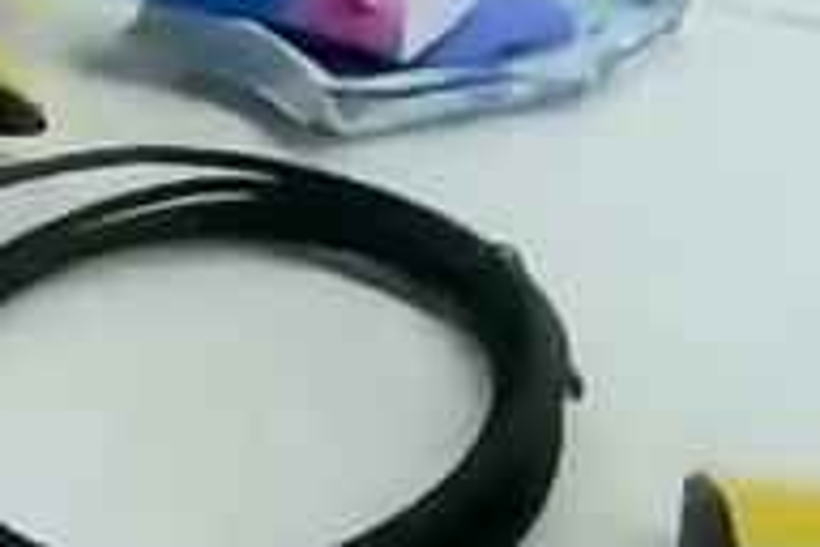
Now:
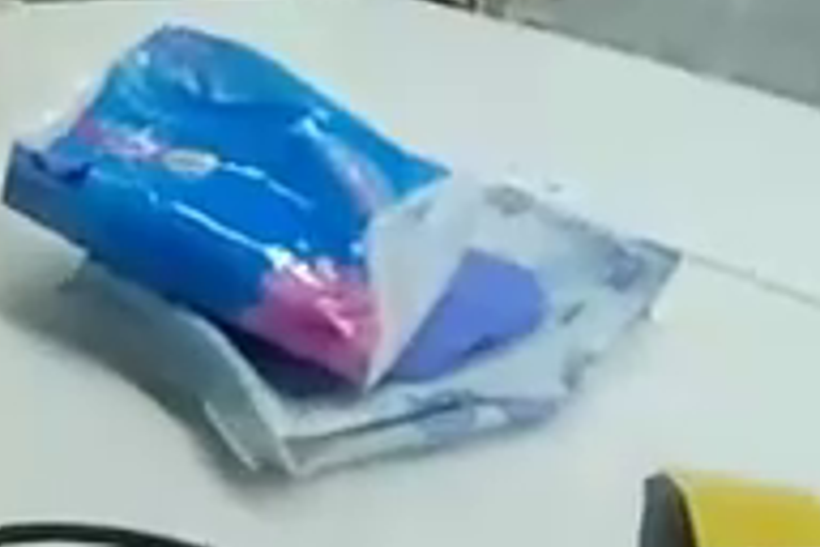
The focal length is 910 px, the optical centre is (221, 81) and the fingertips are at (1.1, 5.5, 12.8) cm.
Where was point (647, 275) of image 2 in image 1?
out of view
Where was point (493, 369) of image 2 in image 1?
[525, 63]
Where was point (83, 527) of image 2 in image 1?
[147, 148]
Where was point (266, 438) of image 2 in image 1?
[314, 94]
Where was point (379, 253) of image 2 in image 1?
out of view
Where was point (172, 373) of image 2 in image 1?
[226, 71]
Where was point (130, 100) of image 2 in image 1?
out of view
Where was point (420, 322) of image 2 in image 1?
[451, 24]
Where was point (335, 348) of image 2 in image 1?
[367, 22]
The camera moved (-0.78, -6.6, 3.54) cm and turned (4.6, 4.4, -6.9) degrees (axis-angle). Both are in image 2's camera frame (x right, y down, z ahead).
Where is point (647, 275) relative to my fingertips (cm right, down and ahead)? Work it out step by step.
Same point in image 1: out of view, so can't triangulate
Depth by eye ≈ 33.9 cm
Right of the camera ≈ 17.5 cm
Down from the camera ≈ 8.0 cm
From the fingertips = (right, down, depth) − fingertips = (17.5, 8.0, 33.9) − (1.1, 5.5, 12.8) = (16.4, 2.5, 21.1) cm
Between the fingers? no
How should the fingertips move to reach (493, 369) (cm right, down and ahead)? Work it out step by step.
Same point in image 1: (525, 63)
Lens distortion: too large to triangulate
Depth by eye ≈ 28.5 cm
Right of the camera ≈ 9.1 cm
Down from the camera ≈ 9.7 cm
From the fingertips = (right, down, depth) − fingertips = (9.1, 9.7, 28.5) − (1.1, 5.5, 12.8) = (8.0, 4.2, 15.7) cm
Between the fingers? no
